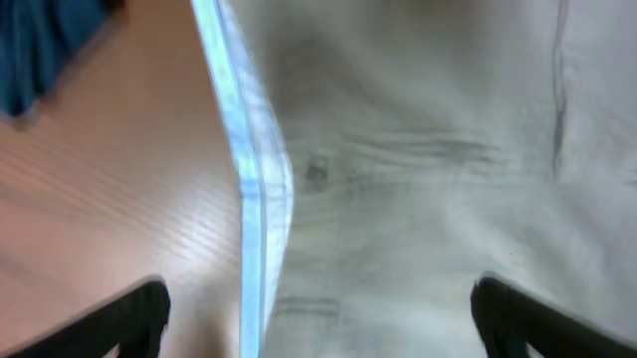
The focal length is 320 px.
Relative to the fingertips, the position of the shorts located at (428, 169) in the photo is higher.
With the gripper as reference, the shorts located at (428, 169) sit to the right.
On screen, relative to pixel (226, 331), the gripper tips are higher.
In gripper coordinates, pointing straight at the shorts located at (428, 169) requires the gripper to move down.
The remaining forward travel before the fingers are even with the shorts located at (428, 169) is 16.2 centimetres.
